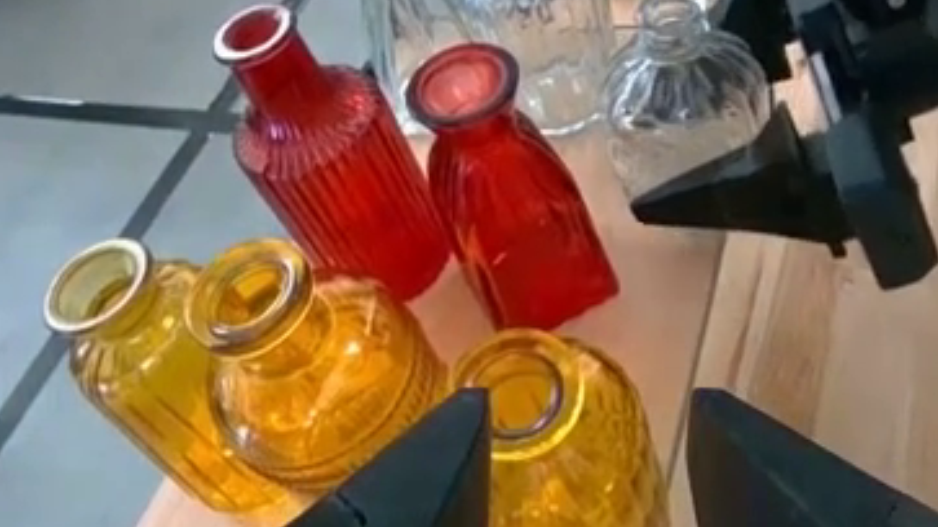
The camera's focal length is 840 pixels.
To bring the red vase seen at (321, 148) into the middle of the view after focusing on the amber vase seen at (114, 303), should I tell the operator to pan left or right?
Answer:
Right.
Using clock directions with 12 straight ahead, is the amber vase seen at (114, 303) nearer 9 o'clock or 3 o'clock for someone behind the camera facing the same way?
Answer:
9 o'clock.
Poking the red vase seen at (321, 148) so it moves toward the image's vertical centre line: right or left side?
Answer:
Left.
